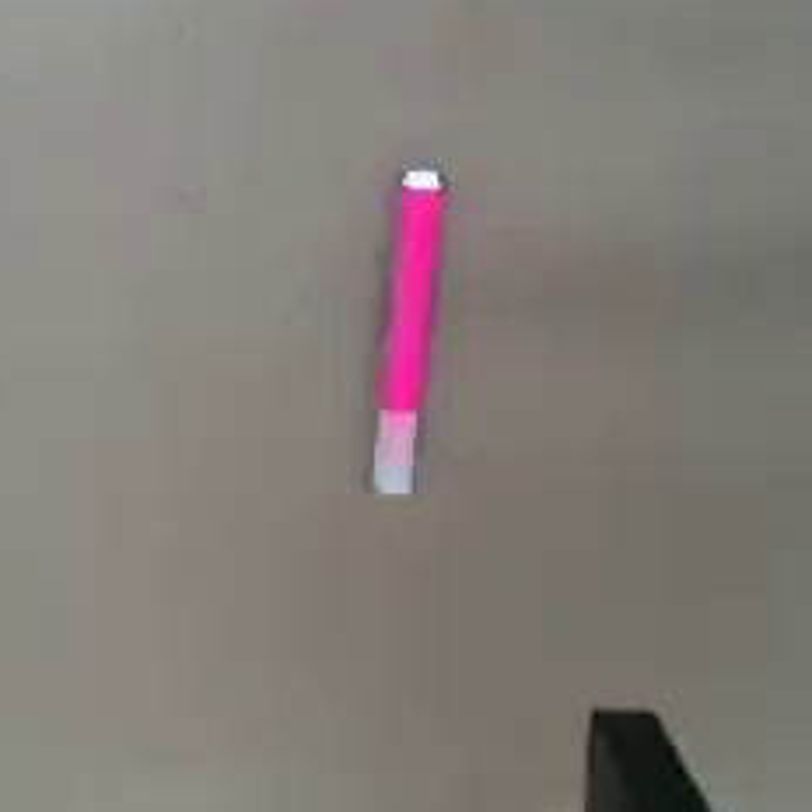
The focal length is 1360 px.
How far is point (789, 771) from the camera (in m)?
0.588
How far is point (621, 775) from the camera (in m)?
0.123
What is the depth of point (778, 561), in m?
0.565
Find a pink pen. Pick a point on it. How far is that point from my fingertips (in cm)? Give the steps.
Where the fingertips would meet: at (197, 729), depth ≈ 15.6 cm
Pink pen: at (421, 208), depth ≈ 52.8 cm
Forward = object depth − fingertip depth = 52.8 − 15.6 = 37.2 cm
Right of the fingertips ≈ 6.7 cm
Down from the fingertips ≈ -8.2 cm
Distance = √(forward² + right² + down²) = √(37.2² + 6.7² + (-8.2)²) = 38.7 cm
